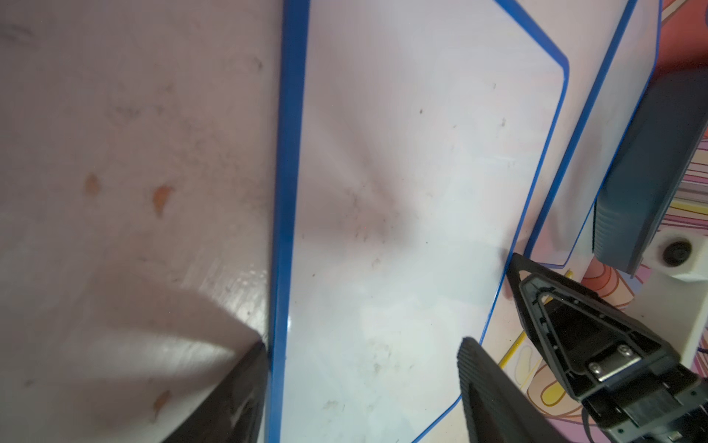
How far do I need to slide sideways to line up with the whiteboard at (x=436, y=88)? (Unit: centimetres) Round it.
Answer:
right: 3
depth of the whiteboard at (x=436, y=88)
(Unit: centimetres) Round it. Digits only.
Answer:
10
